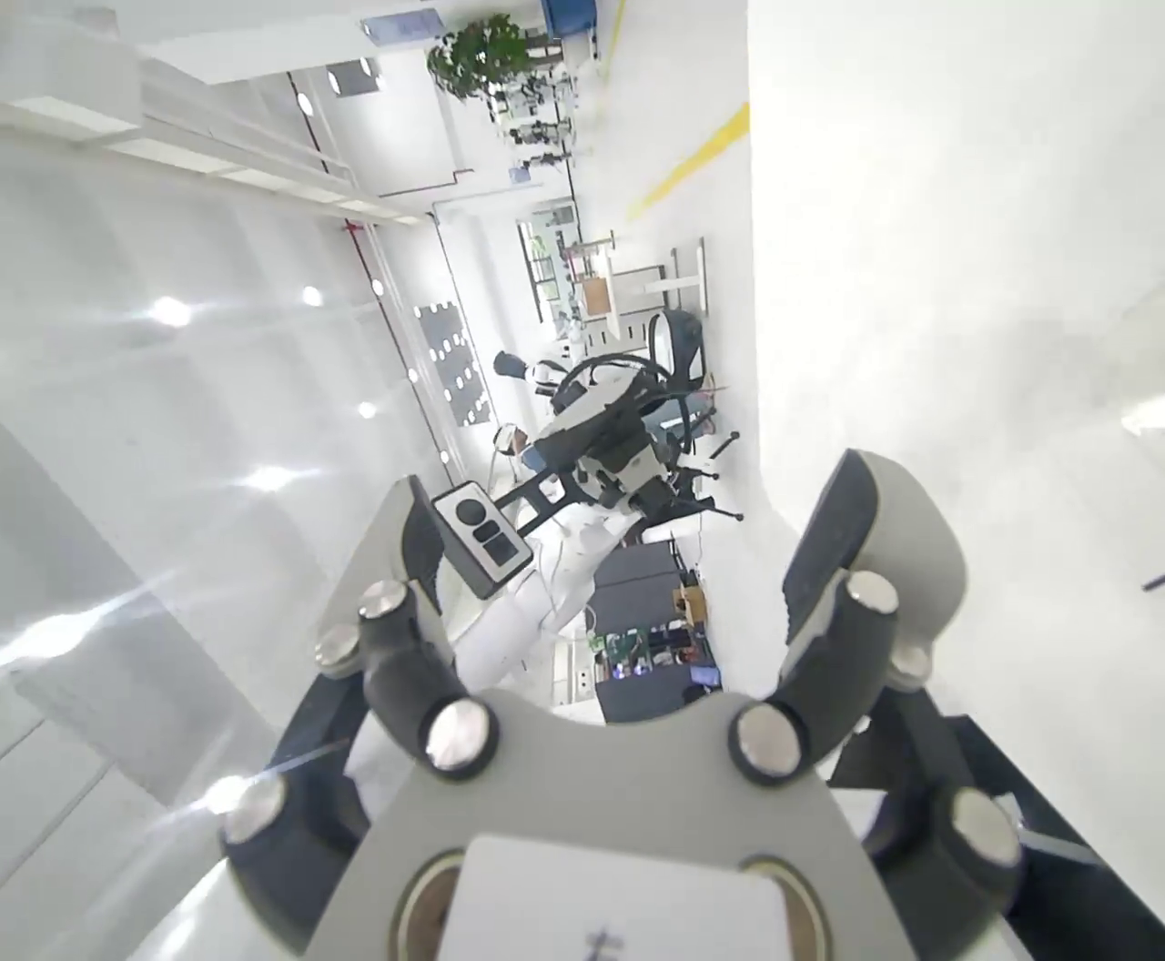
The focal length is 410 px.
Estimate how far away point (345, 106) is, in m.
5.66
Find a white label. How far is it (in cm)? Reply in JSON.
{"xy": [528, 899], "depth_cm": 4.5}
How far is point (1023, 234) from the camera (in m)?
0.20
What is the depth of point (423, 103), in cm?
573.3
